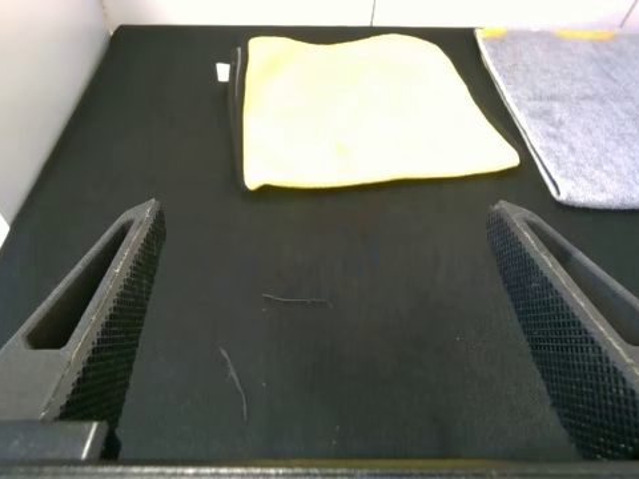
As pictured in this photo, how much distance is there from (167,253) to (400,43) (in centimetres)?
46.3

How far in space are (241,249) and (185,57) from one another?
35.2cm

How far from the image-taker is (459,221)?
42.0cm

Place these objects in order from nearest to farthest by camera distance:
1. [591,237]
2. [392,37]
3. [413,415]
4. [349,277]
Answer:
[413,415], [349,277], [591,237], [392,37]

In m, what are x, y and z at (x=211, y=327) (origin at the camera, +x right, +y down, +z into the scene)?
(-0.083, 0.068, 0.323)

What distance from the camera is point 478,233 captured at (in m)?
0.411

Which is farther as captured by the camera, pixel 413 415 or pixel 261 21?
pixel 261 21

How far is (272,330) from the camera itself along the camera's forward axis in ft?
1.073

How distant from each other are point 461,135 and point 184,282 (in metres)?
0.349

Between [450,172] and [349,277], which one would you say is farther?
[450,172]

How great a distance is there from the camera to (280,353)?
12.46 inches

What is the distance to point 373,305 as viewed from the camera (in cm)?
35.0

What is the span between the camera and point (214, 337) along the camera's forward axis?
1.046ft

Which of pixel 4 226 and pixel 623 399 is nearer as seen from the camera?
pixel 623 399

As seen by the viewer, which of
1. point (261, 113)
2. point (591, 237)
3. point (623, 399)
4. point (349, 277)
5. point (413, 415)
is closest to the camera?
point (623, 399)

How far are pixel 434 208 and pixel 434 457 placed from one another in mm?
229

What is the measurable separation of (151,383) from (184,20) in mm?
554

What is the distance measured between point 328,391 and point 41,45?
0.450 metres

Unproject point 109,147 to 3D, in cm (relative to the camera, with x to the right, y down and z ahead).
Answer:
(-22.7, -10.0, 44.7)

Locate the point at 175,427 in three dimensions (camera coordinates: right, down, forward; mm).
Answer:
(-95, 124, 276)

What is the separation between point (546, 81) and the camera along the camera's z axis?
59.7 centimetres

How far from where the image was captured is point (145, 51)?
586 mm

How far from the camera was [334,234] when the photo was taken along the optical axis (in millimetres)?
395
